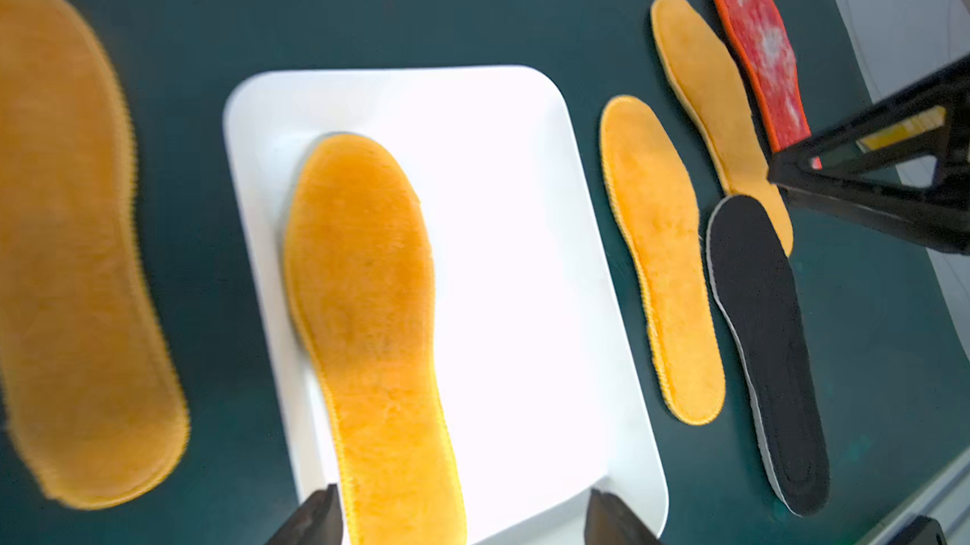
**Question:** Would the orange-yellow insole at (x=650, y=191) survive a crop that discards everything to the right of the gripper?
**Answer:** no

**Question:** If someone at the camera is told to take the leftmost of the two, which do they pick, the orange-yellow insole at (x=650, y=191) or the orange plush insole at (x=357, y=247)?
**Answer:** the orange plush insole

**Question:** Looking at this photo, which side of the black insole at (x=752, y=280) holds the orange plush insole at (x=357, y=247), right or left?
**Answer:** left

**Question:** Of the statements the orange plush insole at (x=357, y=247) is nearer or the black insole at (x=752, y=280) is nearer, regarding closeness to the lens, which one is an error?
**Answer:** the black insole is nearer

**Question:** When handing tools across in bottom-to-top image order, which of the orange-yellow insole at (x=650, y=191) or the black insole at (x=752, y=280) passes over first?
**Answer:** the black insole

